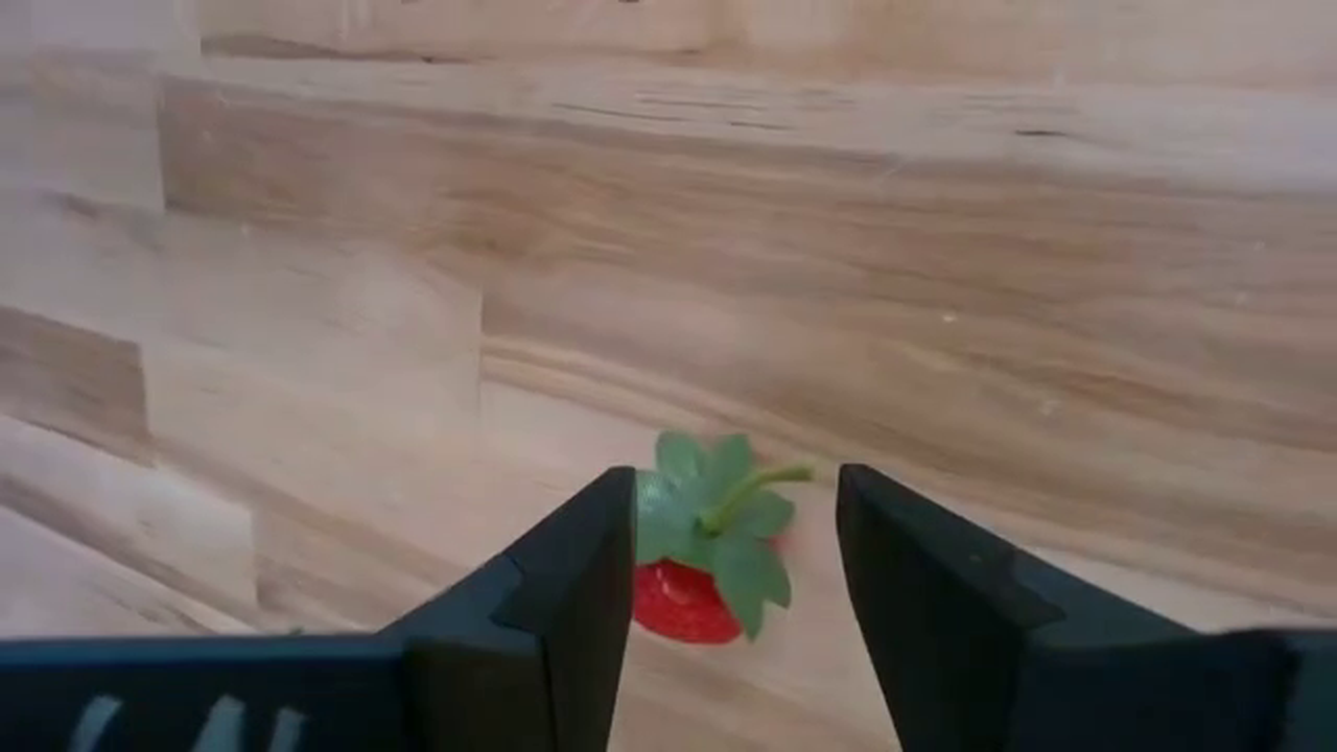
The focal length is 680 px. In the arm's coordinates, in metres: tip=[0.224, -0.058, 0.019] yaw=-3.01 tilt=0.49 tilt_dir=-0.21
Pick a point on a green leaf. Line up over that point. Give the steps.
Green leaf: at (679, 452)
Spot straight below the gripper: (793, 450)
Offset right in the picture ≈ -0.020 m
Offset up in the picture ≈ 0.000 m
Picture right, in the arm's axes = (cos(yaw), sin(yaw)) = (cos(-3.01), sin(-3.01)) = (-0.991, -0.131)
Picture up, in the arm's axes = (-sin(yaw), cos(yaw)) = (0.131, -0.991)
Move = offset right × picture right + offset up × picture up = -0.020 × (-0.991, -0.131) + 0.000 × (0.131, -0.991) = (0.020, 0.003) m
Target = tip + move = (0.224, -0.058) + (0.020, 0.003) = (0.244, -0.055) m
Distance to move = √(0.020² + 0.003²) = 0.02022 m
Lined up to begin with (within 0.02 m)? 0.02022 ≥ 0.02, so no
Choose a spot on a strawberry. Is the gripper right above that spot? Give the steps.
Strawberry: at (713, 519)
Spot straight below the gripper: (793, 450)
Offset right in the picture ≈ -0.009 m
Offset up in the picture ≈ -0.010 m
Picture right, in the arm's axes = (cos(yaw), sin(yaw)) = (cos(-3.01), sin(-3.01)) = (-0.991, -0.131)
Picture up, in the arm's axes = (-sin(yaw), cos(yaw)) = (0.131, -0.991)
Move = offset right × picture right + offset up × picture up = -0.009 × (-0.991, -0.131) + (-0.010) × (0.131, -0.991) = (0.008, 0.011) m
Target = tip + move = (0.224, -0.058) + (0.008, 0.011) = (0.232, -0.047) m
Distance to move = √(0.008² + 0.011²) = 0.014 m
Lined up (within 0.02 m)? 0.014 < 0.02, so yes
